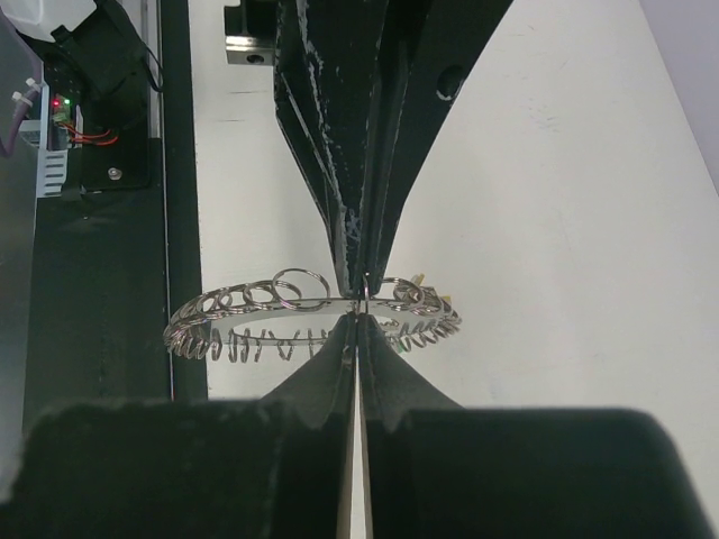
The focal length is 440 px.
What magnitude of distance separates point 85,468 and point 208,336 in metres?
0.174

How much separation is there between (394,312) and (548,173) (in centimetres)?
48.5

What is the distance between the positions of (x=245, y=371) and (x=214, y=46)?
412 mm

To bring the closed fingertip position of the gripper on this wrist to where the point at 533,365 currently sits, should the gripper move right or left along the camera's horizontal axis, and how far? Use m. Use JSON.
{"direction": "right", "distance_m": 0.198}

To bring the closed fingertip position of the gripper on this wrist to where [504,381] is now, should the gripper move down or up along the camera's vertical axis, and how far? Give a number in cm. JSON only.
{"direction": "down", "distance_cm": 10.1}

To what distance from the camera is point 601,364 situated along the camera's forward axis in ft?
1.684

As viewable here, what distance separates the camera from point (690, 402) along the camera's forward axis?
0.517m

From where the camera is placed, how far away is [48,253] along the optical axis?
1.467 ft

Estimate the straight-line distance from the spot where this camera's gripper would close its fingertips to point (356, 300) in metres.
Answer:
0.016

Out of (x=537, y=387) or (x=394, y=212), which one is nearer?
(x=394, y=212)

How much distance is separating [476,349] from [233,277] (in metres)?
0.282

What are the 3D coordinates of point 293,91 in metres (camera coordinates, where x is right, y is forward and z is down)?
(-0.023, 0.150, -0.063)

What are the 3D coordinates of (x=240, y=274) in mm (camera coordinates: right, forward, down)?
(-130, 476, -1)

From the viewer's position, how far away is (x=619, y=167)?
60.2 cm

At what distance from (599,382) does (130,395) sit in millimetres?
508

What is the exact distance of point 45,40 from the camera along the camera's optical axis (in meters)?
0.361

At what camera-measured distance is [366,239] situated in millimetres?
152

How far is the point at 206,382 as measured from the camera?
440 mm

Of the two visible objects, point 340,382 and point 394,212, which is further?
point 394,212

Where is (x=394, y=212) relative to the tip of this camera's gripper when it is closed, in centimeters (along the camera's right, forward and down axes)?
(1.3, -0.4, -3.8)

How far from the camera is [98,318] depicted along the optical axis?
1.433ft

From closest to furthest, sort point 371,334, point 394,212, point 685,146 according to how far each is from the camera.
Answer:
1. point 371,334
2. point 394,212
3. point 685,146

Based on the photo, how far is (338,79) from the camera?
114 mm

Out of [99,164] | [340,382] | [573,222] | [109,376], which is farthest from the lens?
[573,222]

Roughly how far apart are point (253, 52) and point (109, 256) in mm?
380

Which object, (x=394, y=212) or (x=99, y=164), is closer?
(x=394, y=212)

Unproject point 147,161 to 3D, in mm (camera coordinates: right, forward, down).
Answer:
(-239, 487, -128)
